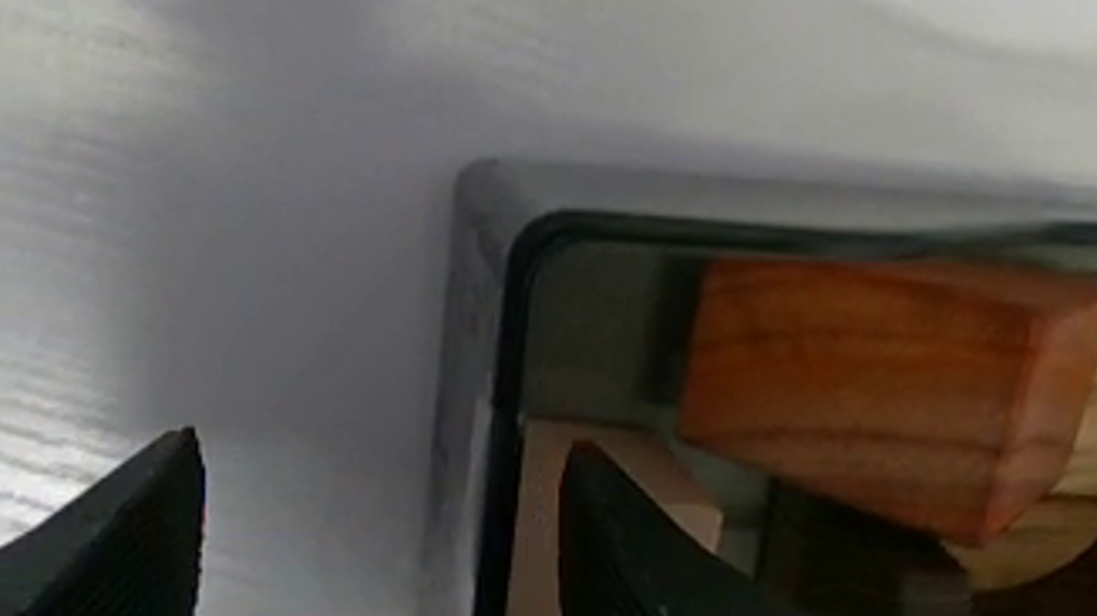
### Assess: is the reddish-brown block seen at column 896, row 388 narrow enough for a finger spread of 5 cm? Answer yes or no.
yes

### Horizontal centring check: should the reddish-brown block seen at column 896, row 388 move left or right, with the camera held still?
left

